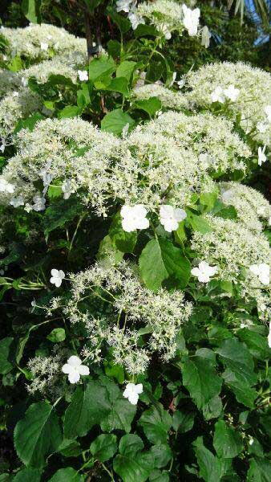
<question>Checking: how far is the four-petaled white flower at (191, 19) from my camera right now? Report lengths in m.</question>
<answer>0.91</answer>
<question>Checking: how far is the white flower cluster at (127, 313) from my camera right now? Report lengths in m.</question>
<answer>0.74</answer>
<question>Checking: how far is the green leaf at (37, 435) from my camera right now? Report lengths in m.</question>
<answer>0.77</answer>
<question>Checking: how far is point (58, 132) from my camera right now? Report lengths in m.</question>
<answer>0.78</answer>
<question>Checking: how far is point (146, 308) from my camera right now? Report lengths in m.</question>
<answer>0.74</answer>
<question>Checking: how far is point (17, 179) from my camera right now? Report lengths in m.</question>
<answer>0.83</answer>
